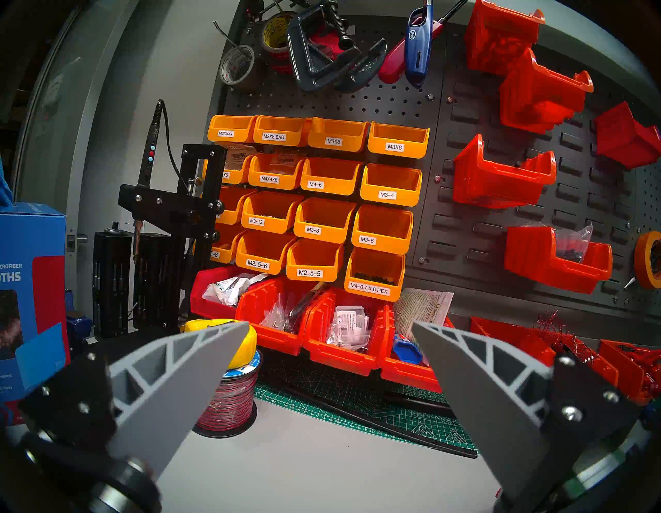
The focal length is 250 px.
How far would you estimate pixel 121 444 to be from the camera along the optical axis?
0.143 ft

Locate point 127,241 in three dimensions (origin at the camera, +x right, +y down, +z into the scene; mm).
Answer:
(-353, -28, 394)

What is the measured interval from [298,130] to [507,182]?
344 millimetres

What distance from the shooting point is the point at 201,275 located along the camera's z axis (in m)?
0.398

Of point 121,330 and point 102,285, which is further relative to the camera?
point 121,330

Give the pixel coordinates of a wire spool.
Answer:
(228,401)

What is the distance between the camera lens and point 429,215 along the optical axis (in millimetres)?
451

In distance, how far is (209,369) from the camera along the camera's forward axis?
82 mm

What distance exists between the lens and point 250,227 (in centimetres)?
44.3

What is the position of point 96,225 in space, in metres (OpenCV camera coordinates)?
(-0.860, -0.118, 0.790)

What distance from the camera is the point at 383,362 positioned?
30.1 centimetres

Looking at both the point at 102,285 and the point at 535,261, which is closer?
the point at 535,261

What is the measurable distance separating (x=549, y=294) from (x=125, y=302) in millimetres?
780

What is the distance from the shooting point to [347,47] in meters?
0.315

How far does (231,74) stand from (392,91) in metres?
0.339

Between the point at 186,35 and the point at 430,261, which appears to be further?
the point at 186,35

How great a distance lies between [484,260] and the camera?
435mm

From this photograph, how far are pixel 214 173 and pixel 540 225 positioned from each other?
57.5 cm
